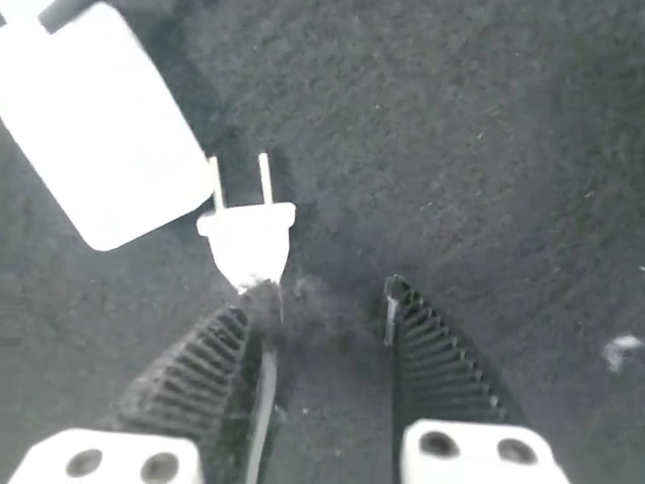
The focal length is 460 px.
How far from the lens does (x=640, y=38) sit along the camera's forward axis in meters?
0.114

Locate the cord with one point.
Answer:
(264,387)

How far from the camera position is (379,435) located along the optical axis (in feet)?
0.506

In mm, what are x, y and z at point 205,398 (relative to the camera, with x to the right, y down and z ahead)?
(-22, 32, 90)

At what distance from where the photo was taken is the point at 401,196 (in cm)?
12.6

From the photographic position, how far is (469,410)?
0.084 metres

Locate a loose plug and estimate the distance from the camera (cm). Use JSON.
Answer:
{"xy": [247, 243], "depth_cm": 12.2}

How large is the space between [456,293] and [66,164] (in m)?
0.110

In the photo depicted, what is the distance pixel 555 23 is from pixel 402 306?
7.9cm

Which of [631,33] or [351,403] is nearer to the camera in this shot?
[631,33]

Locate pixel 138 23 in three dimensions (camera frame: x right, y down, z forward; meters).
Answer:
(-0.043, -0.051, 0.110)

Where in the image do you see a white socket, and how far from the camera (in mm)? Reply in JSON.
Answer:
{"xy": [102, 132], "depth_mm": 105}

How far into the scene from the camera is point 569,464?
0.161 meters

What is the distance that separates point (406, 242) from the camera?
131 millimetres

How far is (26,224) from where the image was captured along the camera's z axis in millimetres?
127

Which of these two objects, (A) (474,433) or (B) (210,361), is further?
(B) (210,361)

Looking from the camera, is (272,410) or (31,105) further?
(272,410)

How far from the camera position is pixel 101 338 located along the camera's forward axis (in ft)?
0.458

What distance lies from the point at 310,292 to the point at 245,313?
25 millimetres
